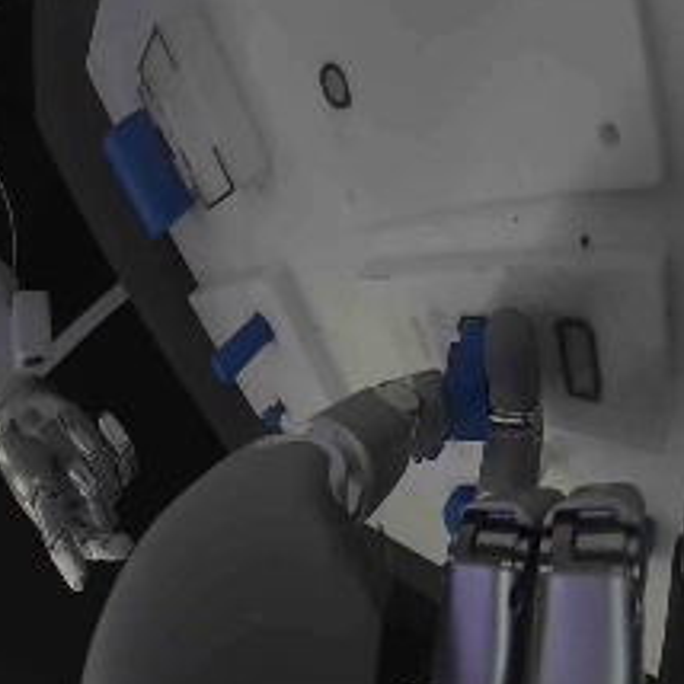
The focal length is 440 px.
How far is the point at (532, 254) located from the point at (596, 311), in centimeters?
It comes to 2.3 cm.

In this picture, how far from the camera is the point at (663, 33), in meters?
It's about 0.067 m away.

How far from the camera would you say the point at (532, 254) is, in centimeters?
Maybe 11.8 cm.

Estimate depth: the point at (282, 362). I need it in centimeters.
The camera is 28.5 cm from the point at (282, 362).

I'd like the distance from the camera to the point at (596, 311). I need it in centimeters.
Looks like 10.3 cm.

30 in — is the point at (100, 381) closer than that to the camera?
No

